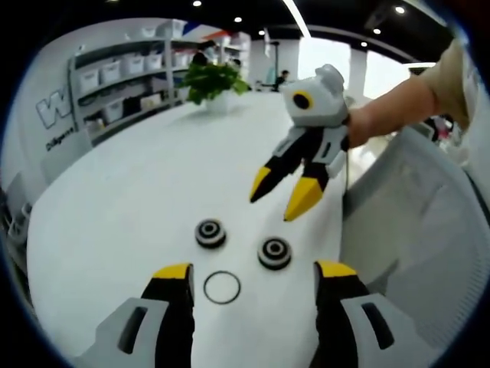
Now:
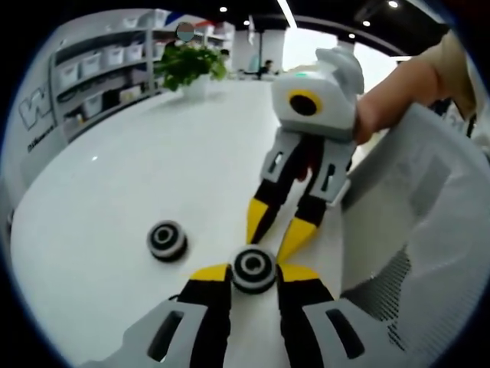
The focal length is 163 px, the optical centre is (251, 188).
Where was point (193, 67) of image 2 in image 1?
[216, 83]
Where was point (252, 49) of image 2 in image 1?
[268, 61]
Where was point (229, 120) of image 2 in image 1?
[252, 136]
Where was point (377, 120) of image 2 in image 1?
moved
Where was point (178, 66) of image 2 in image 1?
[202, 82]
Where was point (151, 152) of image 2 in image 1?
[186, 162]
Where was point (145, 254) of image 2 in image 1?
[189, 243]
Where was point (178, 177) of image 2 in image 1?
[214, 185]
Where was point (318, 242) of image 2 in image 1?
[325, 236]
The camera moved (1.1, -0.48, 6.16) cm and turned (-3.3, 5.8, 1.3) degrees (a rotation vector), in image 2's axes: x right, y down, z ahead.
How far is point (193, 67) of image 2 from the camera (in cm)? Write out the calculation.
In image 1: (216, 83)
Lens distortion: too large to triangulate
Depth by eye ≈ 53.0 cm
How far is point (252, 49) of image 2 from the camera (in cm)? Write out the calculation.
In image 1: (268, 61)
Lens distortion: too large to triangulate
Depth by eye ≈ 352.1 cm
